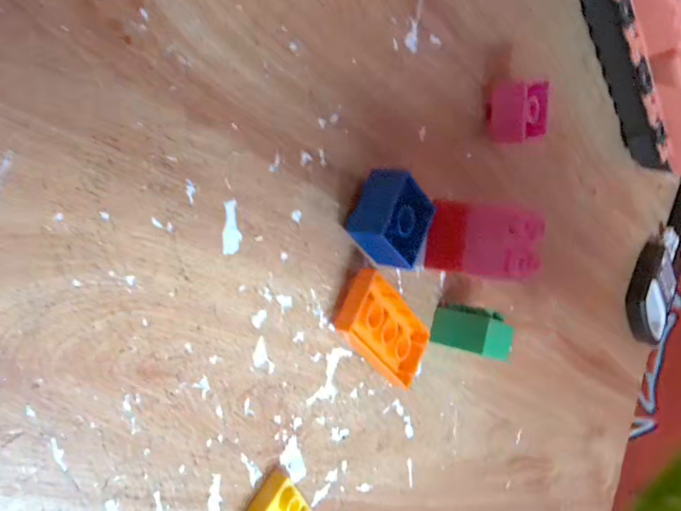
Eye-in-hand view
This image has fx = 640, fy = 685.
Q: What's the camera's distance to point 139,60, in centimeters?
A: roughly 20.2 cm
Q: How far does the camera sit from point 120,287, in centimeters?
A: roughly 20.5 cm
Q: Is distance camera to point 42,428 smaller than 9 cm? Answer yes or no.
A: no
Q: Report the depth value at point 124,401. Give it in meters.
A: roughly 0.211 m
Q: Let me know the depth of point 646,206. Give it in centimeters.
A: roughly 65.6 cm
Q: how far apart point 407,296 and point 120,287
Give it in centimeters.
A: roughly 18.0 cm
